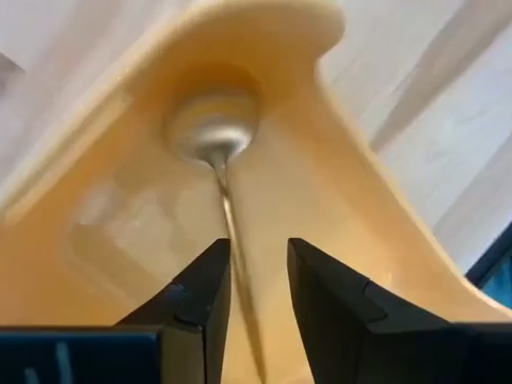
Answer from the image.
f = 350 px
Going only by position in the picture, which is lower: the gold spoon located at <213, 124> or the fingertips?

the fingertips

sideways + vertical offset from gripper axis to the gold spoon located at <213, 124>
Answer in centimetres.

left: 1.8 centimetres; up: 3.3 centimetres

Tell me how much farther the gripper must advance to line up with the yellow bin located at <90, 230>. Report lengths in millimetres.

50 millimetres

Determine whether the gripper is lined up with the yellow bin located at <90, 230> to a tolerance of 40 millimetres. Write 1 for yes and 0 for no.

0

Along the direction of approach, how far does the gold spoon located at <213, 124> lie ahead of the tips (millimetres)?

54 millimetres

